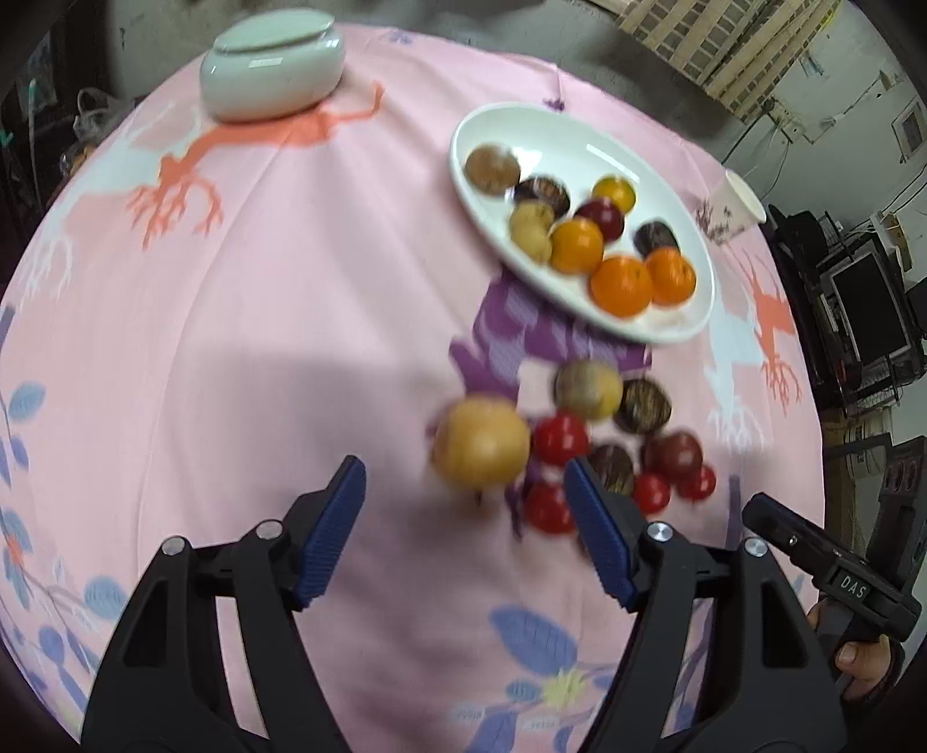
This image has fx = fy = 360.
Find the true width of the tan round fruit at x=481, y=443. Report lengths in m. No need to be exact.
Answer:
Roughly 0.05 m.
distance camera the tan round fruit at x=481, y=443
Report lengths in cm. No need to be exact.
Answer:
Roughly 15 cm.
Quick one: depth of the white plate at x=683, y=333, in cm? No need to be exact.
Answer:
Roughly 22 cm.
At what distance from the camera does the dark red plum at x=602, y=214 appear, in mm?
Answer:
Roughly 221 mm.
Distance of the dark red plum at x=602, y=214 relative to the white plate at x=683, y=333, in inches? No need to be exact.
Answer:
Roughly 4 in.
